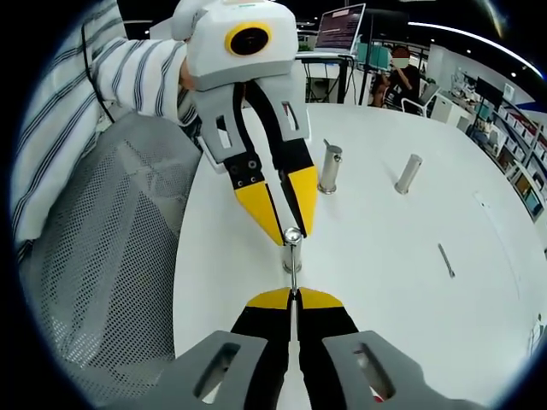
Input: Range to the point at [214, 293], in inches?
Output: 6.1 in
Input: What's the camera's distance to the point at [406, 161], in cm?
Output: 29.9 cm
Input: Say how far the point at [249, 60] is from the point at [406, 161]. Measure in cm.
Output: 34.4 cm
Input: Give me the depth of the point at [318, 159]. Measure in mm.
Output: 294 mm
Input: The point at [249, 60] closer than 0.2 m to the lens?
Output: Yep
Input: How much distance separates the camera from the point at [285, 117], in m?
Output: 0.118 m
